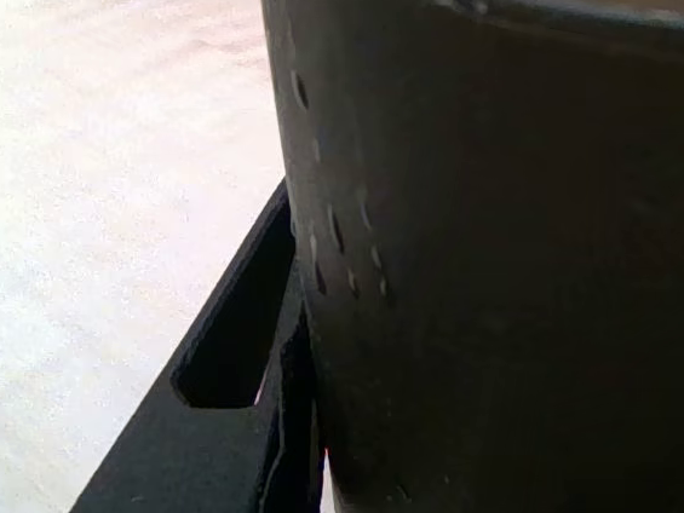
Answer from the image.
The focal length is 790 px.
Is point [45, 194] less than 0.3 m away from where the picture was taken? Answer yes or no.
Yes.
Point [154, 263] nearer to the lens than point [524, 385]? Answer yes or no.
No.
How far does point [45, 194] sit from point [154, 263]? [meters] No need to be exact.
I'd say 0.05 m.
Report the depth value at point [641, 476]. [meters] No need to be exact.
0.06 m.
